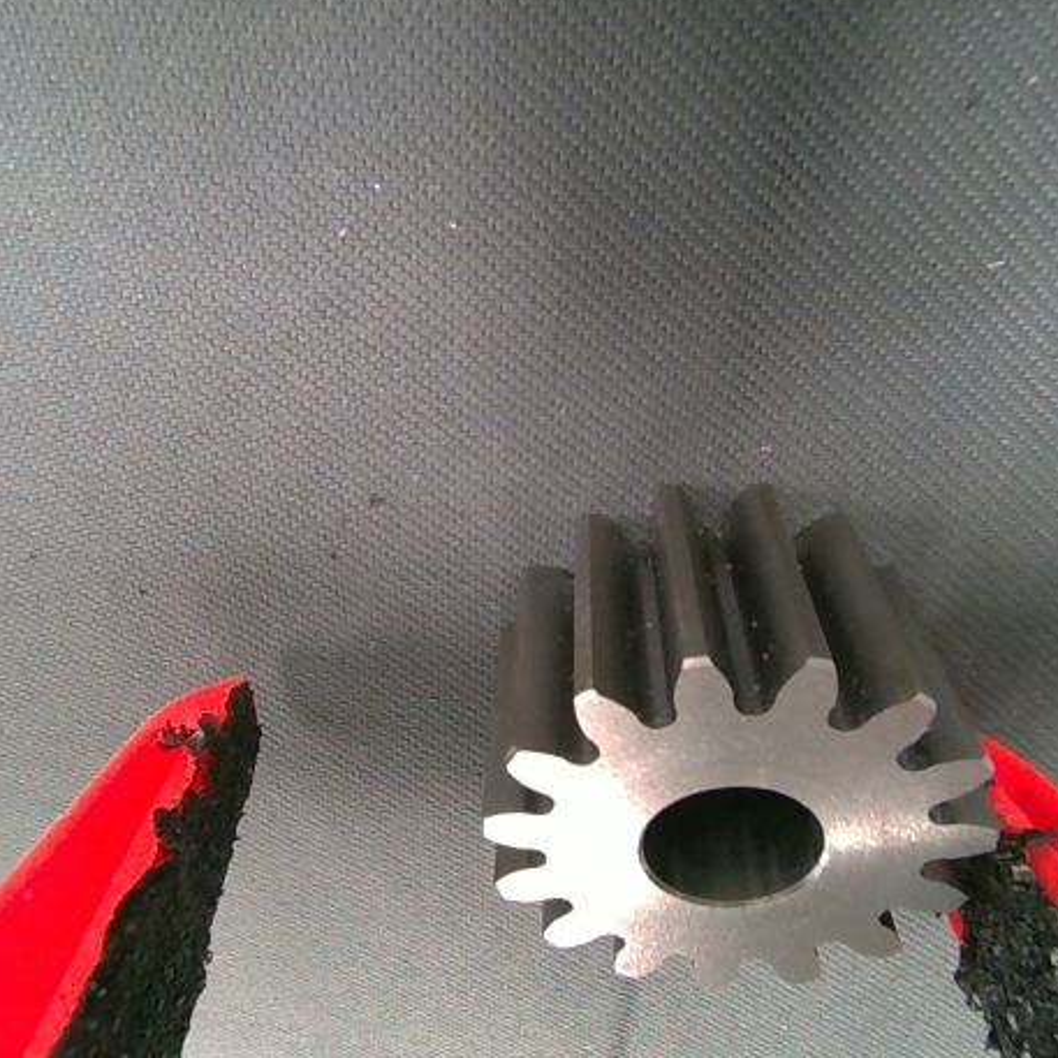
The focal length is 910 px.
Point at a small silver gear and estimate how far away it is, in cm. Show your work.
Location: (739, 767)
Endpoints: (496, 737), (975, 737)
Size in the image = 975 - 496 = 479 px
Actual size ≈ 3.8 cm
Distance from the camera = focal length × actual size / size in the image = 910 × 3.8 / 479 = 7.2 cm
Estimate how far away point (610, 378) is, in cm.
8.1
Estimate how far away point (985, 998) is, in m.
0.08
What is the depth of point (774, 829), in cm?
8.1
